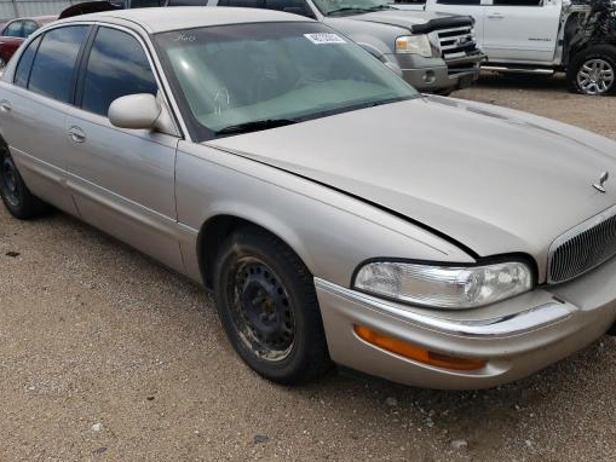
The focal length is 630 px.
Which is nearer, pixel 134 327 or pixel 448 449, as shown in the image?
pixel 448 449

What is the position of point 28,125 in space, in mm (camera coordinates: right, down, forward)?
(-1915, -726, 4297)

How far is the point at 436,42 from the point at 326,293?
6.88m

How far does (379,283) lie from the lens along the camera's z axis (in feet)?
7.38

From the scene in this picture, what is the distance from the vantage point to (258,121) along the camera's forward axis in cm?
307

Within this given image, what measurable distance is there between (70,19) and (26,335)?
214 cm

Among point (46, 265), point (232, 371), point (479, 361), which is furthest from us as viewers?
point (46, 265)

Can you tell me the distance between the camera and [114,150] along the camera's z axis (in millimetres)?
3408

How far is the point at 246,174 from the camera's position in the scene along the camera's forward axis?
2697 millimetres

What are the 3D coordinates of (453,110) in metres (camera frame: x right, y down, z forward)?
(0.81, -0.67, 3.47)

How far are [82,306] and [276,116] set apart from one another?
1673mm

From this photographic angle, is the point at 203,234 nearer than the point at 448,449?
No

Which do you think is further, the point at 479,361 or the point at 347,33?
the point at 347,33

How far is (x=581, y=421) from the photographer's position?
8.51 feet

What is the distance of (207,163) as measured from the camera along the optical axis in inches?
113

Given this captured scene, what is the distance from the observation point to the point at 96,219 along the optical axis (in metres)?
3.89

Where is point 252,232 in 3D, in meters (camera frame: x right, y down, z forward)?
(-0.24, 0.01, 2.75)

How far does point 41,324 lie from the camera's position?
3560mm

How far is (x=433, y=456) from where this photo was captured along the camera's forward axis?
247 cm

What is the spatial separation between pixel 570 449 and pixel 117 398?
1947 millimetres

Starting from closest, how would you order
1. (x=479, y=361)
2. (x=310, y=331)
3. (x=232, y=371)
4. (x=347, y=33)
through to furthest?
1. (x=479, y=361)
2. (x=310, y=331)
3. (x=232, y=371)
4. (x=347, y=33)

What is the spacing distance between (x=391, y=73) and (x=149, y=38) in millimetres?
1509

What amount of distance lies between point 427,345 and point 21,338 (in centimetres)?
235
